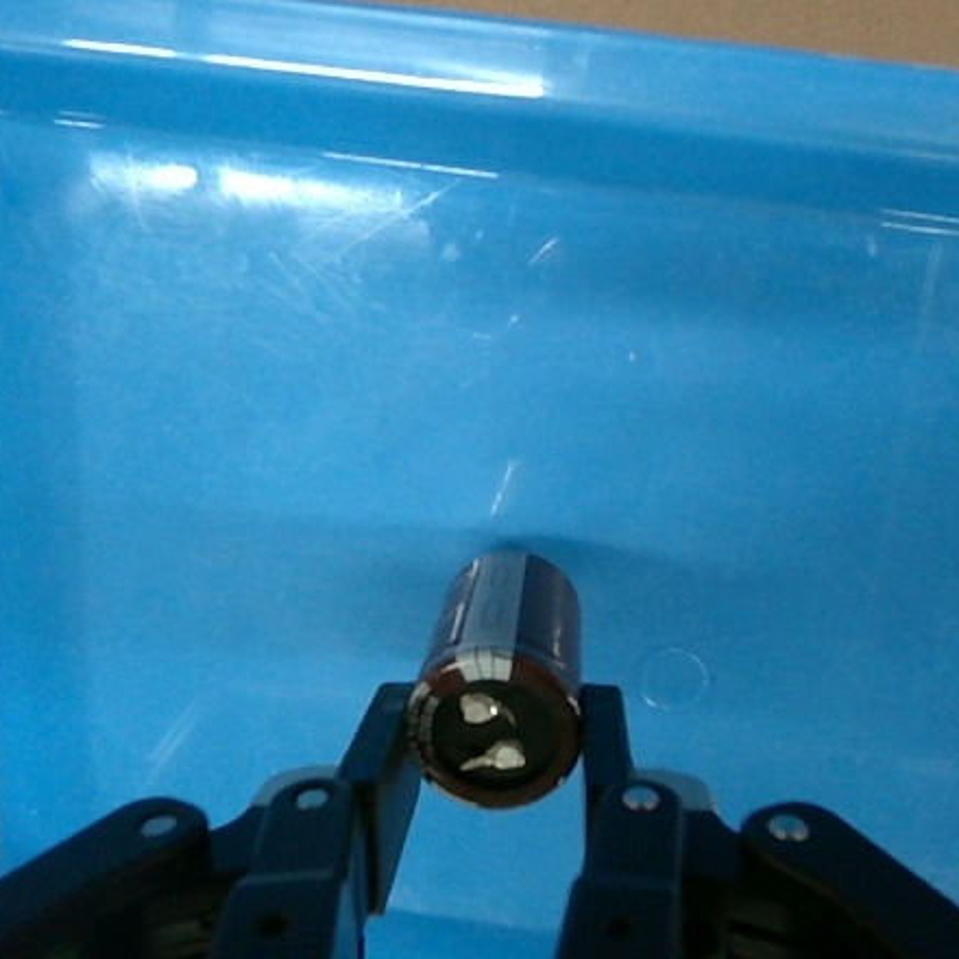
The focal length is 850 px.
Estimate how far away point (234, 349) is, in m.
0.18
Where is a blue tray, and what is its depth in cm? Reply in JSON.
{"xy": [264, 306], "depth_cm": 17.9}
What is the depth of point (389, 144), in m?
0.16
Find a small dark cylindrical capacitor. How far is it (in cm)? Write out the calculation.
Position in the image: (491, 709)
Edges: (421, 681), (578, 678)
Apparent size = sqrt((578 - 421)^2 + (681 - 678)^2) = 157 px
Actual size: about 2.6 cm
Depth = focal length * actual size / apparent size = 850 * 2.6 / 157 = 14.1 cm
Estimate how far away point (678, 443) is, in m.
0.18
